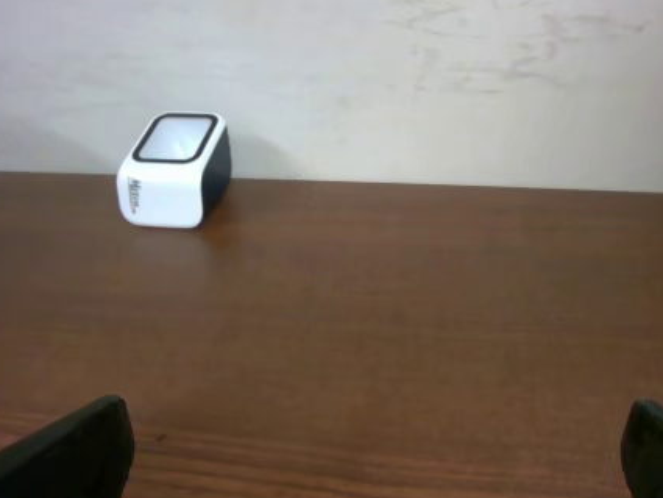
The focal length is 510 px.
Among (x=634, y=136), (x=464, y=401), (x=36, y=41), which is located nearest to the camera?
(x=464, y=401)

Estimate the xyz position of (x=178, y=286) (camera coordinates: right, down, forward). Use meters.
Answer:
(-0.130, 0.032, 0.450)

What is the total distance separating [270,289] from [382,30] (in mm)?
314

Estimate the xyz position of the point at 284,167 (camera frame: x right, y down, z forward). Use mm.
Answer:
(-58, -103, 648)

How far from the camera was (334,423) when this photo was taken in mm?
311

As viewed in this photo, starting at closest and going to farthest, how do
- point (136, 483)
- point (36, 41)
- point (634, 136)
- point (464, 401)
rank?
point (136, 483) → point (464, 401) → point (634, 136) → point (36, 41)

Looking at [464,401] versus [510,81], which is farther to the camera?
[510,81]

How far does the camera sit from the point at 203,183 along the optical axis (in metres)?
0.526

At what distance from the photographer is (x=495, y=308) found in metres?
0.402

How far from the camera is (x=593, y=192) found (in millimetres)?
589

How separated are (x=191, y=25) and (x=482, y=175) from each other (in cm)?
38.2

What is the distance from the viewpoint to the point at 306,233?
523mm

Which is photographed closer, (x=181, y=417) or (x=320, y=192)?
(x=181, y=417)

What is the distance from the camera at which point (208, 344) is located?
0.381 meters

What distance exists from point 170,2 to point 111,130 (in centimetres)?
18.2

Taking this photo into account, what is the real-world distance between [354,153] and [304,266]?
212mm

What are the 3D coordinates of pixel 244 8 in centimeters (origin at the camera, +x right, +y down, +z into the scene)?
(-9.5, -26.5, 56.1)

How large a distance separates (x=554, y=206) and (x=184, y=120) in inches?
16.93

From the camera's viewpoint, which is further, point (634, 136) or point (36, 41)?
point (36, 41)

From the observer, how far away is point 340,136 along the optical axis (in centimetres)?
61.6

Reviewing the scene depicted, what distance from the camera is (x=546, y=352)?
355 mm

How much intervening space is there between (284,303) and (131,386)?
128 millimetres

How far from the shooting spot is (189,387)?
1.130 feet
